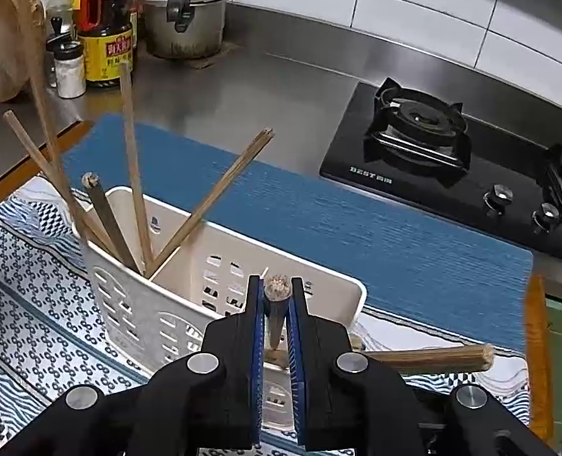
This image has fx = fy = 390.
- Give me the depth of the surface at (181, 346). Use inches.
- The depth is 9.9 in.
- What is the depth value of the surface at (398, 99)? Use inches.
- 29.3 in.
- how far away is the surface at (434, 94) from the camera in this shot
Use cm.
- About 87.9 cm.
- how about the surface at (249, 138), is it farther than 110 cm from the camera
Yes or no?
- no
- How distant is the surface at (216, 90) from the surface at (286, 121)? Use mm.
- They're about 174 mm apart.
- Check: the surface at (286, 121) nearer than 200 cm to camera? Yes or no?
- yes
